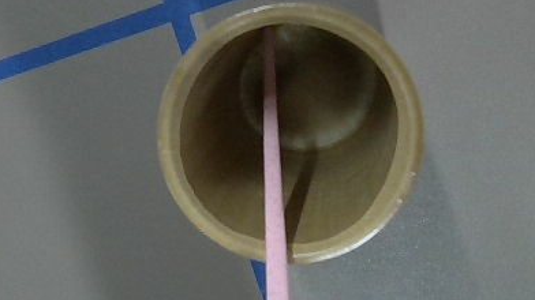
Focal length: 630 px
To grasp the tan cup, the gripper must open about 8.1 centimetres.
In camera coordinates, the tan cup has a depth of 28.5 centimetres.
